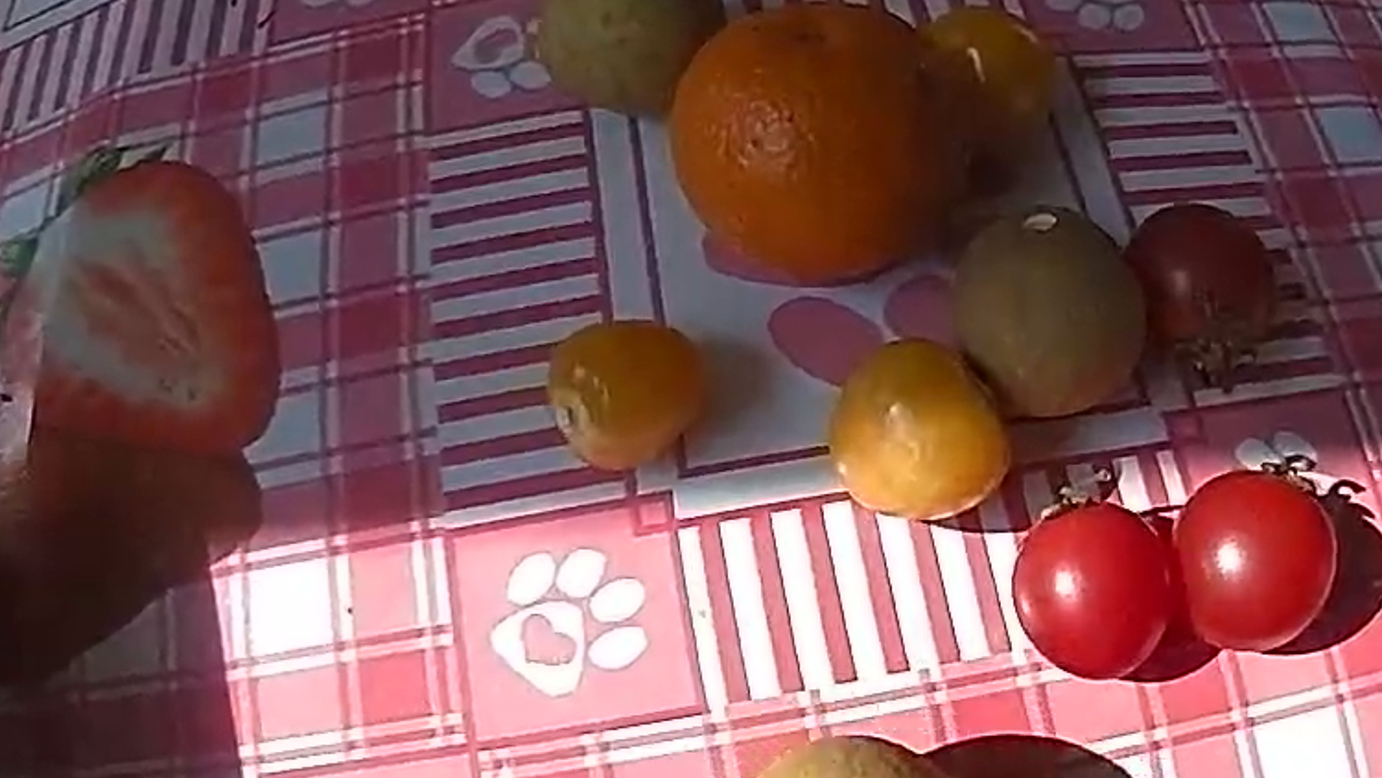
In physical terms, which is narrower: the orange fruit located at (x=813, y=153) or the red cherry tomato located at (x=1253, y=537)?
Answer: red cherry tomato
To get the tan round fruit located at (x=1049, y=303) onto the orange fruit located at (x=813, y=153), is the required image direction down or up?
Answer: up
Does the tan round fruit located at (x=1049, y=303) span more than 4cm in width?
Answer: No
If the orange fruit located at (x=813, y=153) were picked up and set down at the tan round fruit located at (x=1049, y=303), which way would it have moved across the image: left or right?
Answer: right
In image coordinates, must the red cherry tomato located at (x=1253, y=537) move up or down to reach the orange fruit located at (x=813, y=153)?
Answer: up
To place the red cherry tomato located at (x=1253, y=537) at the orange fruit located at (x=813, y=153), which direction across the image would it travel, left or right?
Answer: left
